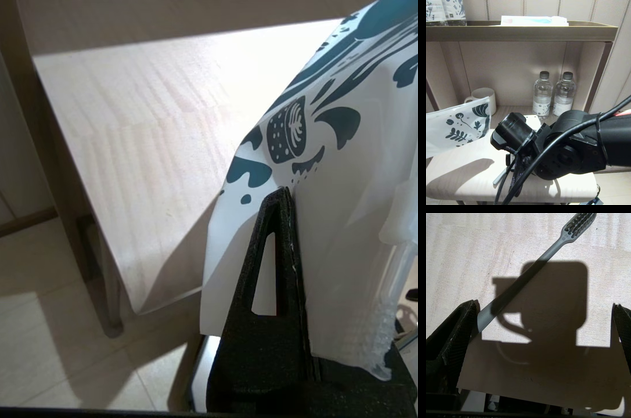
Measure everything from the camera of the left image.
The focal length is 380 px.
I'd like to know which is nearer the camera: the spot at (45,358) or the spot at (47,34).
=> the spot at (47,34)
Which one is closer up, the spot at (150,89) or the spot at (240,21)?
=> the spot at (150,89)
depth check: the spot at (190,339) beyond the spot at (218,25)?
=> yes
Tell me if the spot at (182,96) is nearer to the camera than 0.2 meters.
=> no
